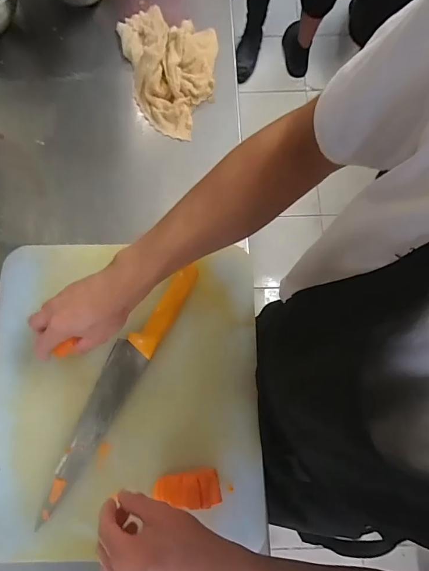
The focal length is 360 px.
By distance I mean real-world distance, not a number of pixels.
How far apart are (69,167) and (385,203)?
503mm

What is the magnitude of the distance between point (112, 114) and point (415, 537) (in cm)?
66.5

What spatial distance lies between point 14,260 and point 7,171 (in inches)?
8.31

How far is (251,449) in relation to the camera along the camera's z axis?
40.8 centimetres

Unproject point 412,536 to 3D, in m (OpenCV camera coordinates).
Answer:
(0.137, 0.178, 0.249)

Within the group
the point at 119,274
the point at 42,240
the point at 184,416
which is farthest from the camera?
the point at 42,240

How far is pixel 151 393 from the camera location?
1.382ft

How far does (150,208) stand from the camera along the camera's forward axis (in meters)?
0.64

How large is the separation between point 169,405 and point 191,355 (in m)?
0.07

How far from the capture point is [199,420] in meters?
0.42

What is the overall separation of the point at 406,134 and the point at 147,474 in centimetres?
39.4

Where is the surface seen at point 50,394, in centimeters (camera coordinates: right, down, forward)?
(-22.5, 15.0, 45.4)

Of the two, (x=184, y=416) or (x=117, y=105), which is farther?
(x=117, y=105)

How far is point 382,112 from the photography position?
11.15 inches

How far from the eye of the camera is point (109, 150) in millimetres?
599

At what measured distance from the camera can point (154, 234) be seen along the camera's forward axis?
376 millimetres

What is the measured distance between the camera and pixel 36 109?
0.61 m

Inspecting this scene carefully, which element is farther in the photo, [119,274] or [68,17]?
[68,17]

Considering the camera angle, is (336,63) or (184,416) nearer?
(184,416)

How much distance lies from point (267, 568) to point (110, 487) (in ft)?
0.63

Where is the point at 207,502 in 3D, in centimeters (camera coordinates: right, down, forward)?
(-1.0, 24.1, 37.2)

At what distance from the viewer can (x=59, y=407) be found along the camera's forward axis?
454 millimetres

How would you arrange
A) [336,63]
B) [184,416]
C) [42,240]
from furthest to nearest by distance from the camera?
[336,63]
[42,240]
[184,416]
